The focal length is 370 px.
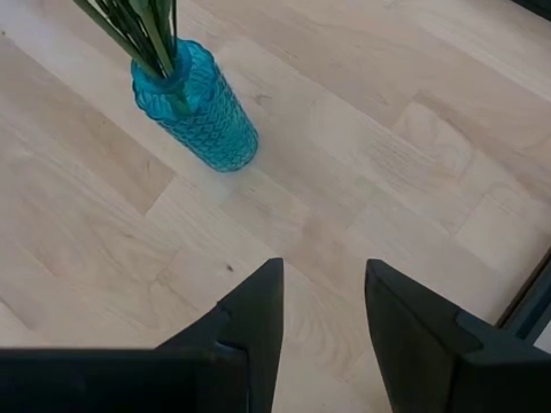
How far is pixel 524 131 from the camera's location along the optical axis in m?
0.292

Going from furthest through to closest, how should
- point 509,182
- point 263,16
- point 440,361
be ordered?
1. point 263,16
2. point 509,182
3. point 440,361

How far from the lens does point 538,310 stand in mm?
256

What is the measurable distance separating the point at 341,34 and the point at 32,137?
1.012 feet

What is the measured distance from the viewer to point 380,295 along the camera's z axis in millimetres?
88

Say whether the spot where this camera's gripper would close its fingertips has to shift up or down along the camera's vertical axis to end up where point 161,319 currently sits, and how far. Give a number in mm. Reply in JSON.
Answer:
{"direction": "down", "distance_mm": 76}

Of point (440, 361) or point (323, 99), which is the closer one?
point (440, 361)

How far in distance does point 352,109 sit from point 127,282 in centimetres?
24.6

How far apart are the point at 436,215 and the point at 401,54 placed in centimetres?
14.5

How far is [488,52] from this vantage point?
307mm

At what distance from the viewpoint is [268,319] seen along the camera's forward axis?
7.1 centimetres

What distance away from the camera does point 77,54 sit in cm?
37.3

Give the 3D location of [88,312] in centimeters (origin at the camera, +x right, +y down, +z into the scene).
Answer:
(-16.2, 9.2, 32.6)

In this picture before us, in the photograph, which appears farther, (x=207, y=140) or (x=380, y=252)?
(x=380, y=252)

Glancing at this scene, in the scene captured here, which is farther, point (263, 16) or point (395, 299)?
point (263, 16)

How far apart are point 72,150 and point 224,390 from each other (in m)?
0.370

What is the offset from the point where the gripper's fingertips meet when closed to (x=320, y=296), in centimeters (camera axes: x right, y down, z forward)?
(2.1, 5.4, 18.8)

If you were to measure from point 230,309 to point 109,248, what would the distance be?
0.296 metres

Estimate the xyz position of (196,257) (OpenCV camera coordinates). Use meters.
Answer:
(-0.067, 0.044, 0.319)

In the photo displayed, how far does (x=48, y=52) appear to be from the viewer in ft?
1.243

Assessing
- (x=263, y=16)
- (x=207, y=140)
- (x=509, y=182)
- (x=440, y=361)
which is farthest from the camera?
(x=263, y=16)

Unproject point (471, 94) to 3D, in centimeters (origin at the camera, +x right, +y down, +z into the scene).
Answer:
(16.5, -9.4, 30.4)

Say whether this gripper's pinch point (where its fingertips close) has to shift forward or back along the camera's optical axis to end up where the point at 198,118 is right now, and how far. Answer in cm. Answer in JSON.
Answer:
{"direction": "forward", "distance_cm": 11.7}

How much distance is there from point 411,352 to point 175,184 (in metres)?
0.290

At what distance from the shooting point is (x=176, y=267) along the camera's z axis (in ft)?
1.049

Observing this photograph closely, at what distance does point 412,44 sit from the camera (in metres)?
0.319

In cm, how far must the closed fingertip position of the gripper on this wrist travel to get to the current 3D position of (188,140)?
17.3
